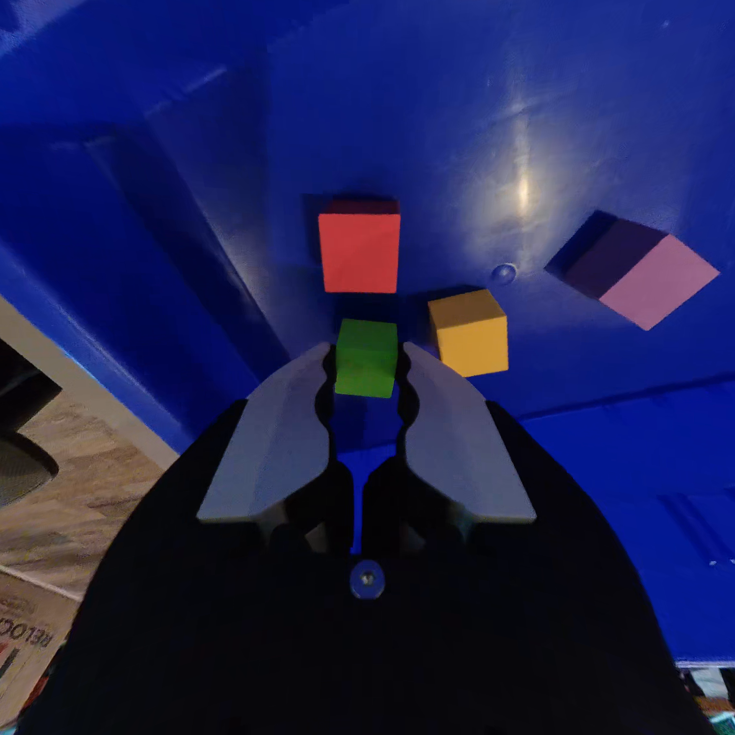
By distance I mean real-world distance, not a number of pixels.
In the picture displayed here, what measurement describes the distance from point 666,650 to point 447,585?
0.108 feet

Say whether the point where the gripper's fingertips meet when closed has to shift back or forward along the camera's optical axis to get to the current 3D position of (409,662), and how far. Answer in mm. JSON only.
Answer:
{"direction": "back", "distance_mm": 103}

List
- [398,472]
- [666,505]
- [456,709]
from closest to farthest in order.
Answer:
1. [456,709]
2. [398,472]
3. [666,505]

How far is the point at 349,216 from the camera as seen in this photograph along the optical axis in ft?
0.31

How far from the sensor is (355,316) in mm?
142

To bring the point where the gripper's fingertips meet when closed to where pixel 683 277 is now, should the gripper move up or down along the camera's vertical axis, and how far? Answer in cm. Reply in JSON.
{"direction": "up", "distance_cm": 2.1}

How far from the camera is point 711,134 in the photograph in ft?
0.32

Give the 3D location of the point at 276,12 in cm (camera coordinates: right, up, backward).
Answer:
(-2.3, 9.0, -7.8)

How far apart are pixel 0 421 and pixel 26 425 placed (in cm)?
142.9

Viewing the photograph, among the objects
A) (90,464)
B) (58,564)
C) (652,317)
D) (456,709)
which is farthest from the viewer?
(58,564)

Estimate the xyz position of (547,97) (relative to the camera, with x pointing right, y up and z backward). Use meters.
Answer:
(0.055, 0.083, -0.095)

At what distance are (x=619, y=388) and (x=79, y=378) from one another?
29.7 cm

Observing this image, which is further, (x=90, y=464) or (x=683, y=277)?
(x=90, y=464)

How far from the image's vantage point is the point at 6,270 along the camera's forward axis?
0.09 meters

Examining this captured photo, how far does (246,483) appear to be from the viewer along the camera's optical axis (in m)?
0.07

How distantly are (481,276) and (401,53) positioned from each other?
0.08 m

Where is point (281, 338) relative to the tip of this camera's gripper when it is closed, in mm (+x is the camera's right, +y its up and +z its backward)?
(-42, 6, -7)

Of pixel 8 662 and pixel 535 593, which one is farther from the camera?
pixel 8 662

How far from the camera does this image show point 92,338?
0.10m

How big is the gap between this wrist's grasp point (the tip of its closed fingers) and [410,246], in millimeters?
49

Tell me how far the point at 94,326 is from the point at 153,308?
2.3 cm

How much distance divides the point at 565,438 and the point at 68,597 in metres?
4.24

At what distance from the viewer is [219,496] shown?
0.07 m

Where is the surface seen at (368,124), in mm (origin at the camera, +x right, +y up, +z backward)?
(0, 79, -101)

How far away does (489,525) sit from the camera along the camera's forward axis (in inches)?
2.44

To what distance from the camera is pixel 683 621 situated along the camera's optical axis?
0.11 meters
